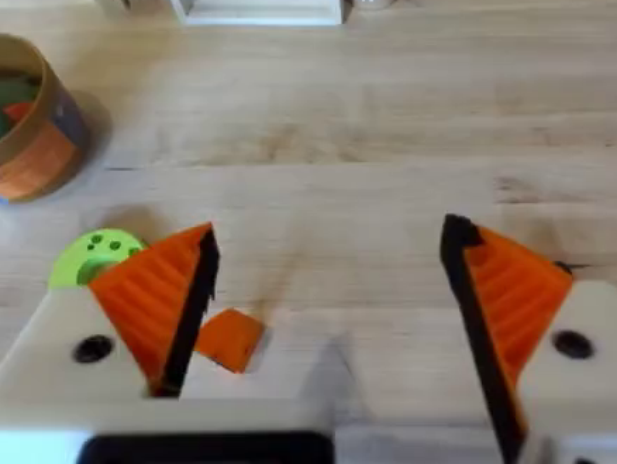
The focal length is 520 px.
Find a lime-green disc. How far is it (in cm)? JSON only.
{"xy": [99, 251], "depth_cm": 44.0}
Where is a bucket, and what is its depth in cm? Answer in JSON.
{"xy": [30, 161], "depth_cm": 44.7}
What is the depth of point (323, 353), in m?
0.41
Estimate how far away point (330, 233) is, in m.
0.45
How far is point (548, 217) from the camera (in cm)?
44.3
